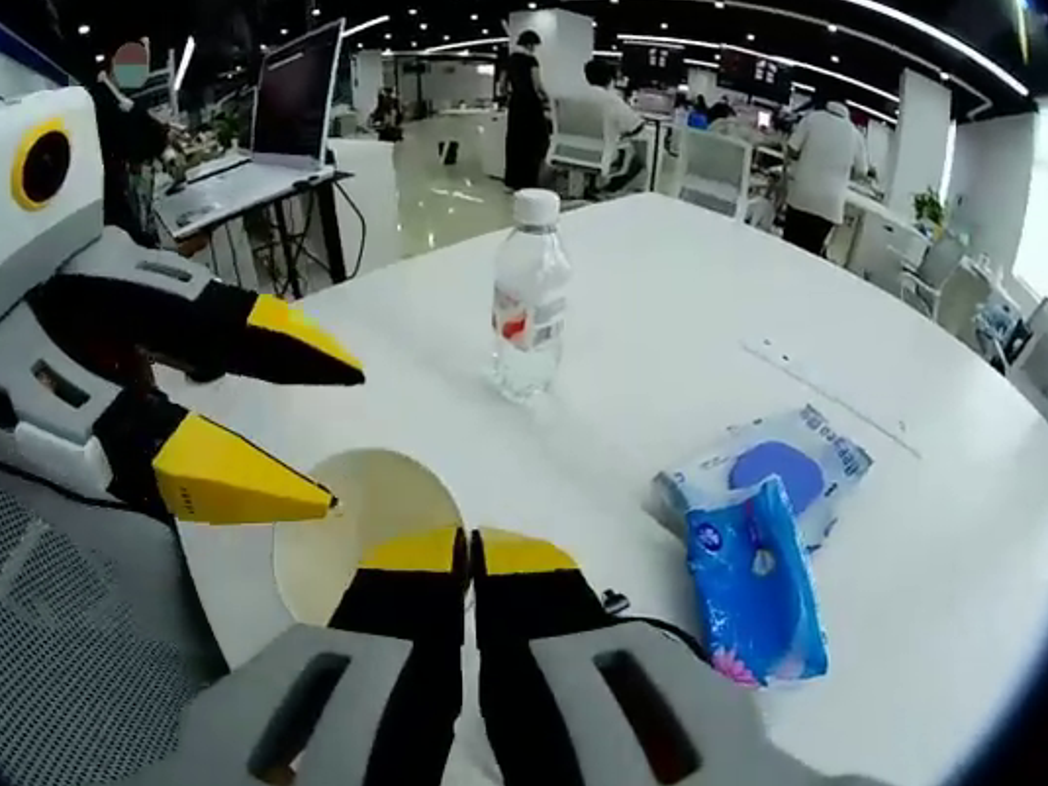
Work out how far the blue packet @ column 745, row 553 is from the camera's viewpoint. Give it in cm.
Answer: The blue packet @ column 745, row 553 appears at a camera distance of 18.7cm.
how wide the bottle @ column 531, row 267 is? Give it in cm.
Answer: From the image, the width of the bottle @ column 531, row 267 is estimated at 5.3cm.
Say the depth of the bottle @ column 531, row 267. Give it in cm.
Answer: From where the picture was taken, the bottle @ column 531, row 267 is about 29.2cm away.
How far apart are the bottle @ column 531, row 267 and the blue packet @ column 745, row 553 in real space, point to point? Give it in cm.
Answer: Going straight from the bottle @ column 531, row 267 to the blue packet @ column 745, row 553 covers 24.4cm.
